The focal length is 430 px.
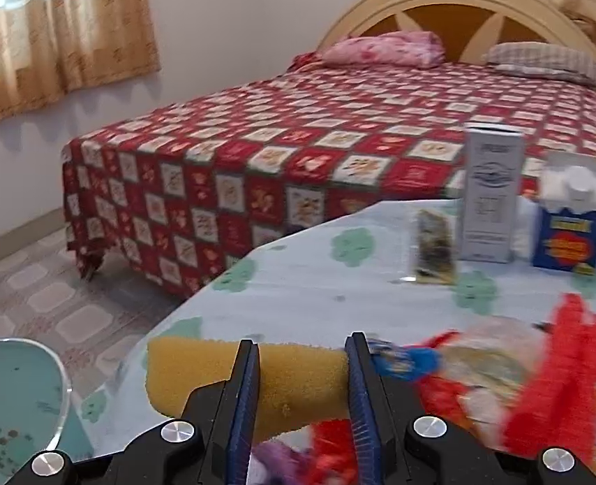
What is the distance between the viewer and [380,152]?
744mm

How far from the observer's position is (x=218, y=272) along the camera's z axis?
105.2cm

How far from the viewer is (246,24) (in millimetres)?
2913

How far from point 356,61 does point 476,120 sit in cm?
139.2

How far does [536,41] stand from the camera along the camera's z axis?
71.54 inches

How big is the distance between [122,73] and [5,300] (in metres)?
1.431

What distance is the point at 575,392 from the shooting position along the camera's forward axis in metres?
0.144

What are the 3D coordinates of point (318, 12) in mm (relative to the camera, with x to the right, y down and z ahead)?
(145, -1603, 2717)

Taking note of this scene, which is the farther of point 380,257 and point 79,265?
point 79,265

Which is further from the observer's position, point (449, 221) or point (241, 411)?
point (449, 221)

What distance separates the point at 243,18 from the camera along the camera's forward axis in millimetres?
2861

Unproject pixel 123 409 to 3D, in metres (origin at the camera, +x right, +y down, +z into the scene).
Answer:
(-0.120, 0.115, 0.265)

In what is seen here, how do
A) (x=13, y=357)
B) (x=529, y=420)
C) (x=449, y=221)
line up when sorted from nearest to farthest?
(x=529, y=420) < (x=13, y=357) < (x=449, y=221)

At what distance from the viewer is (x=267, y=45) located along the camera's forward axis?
120.00 inches

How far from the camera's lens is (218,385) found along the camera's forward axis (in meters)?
0.091

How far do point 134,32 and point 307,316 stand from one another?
8.085ft

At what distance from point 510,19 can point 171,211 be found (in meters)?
2.151

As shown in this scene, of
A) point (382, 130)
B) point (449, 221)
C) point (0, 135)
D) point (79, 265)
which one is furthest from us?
point (0, 135)

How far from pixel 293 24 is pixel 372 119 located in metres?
2.301

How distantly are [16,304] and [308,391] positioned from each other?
1.843m

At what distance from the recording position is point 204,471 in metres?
0.066

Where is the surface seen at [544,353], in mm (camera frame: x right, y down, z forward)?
(111, 50, 167)

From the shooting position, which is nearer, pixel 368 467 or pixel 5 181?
pixel 368 467
